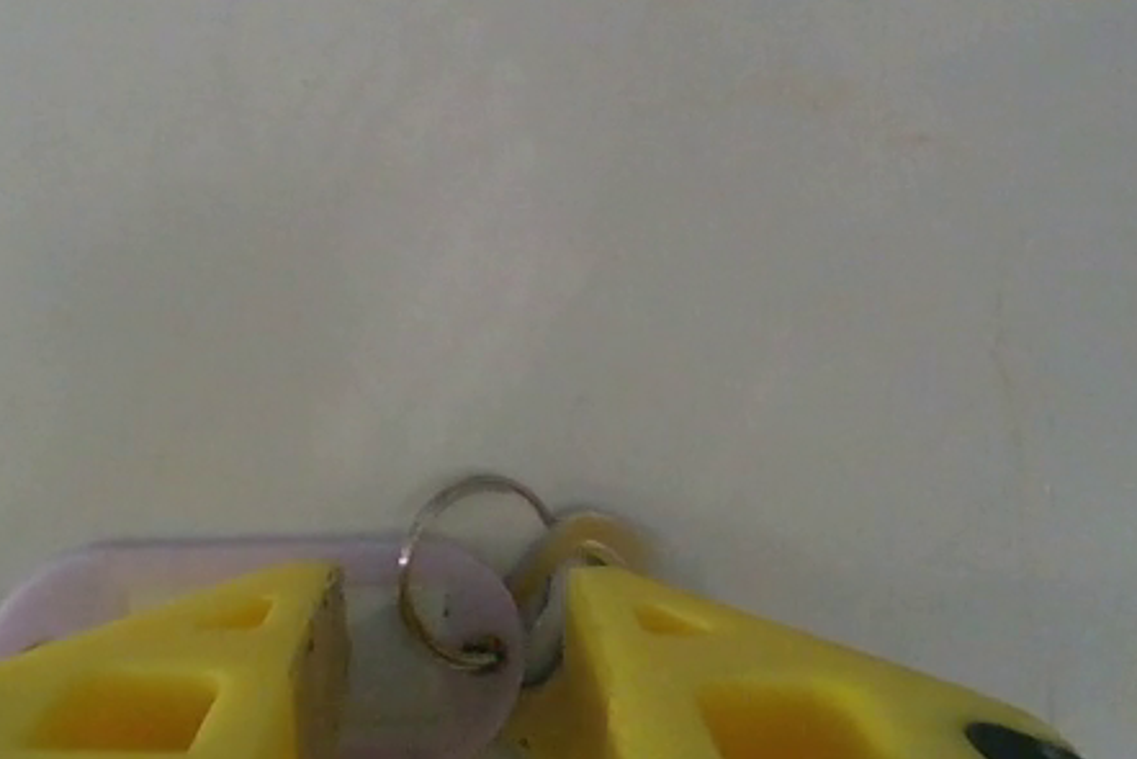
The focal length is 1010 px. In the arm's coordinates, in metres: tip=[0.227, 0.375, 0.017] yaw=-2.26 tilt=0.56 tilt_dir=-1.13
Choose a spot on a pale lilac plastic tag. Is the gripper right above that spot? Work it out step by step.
Pale lilac plastic tag: pixel (423, 713)
Where the gripper would land: (446, 604)
Offset right in the picture ≈ -0.002 m
Offset up in the picture ≈ -0.010 m
Picture right, in the arm's axes = (cos(yaw), sin(yaw)) = (cos(-2.26), sin(-2.26)) = (-0.636, -0.772)
Picture up, in the arm's axes = (-sin(yaw), cos(yaw)) = (0.772, -0.636)
Move = offset right × picture right + offset up × picture up = -0.002 × (-0.636, -0.772) + (-0.010) × (0.772, -0.636) = (-0.006, 0.008) m
Target = tip + move = (0.227, 0.375) + (-0.006, 0.008) = (0.221, 0.383) m
Length of the move = √((-0.006)² + 0.008²) = 0.010 m
Lined up (within 0.02 m)? 0.010 < 0.02, so yes
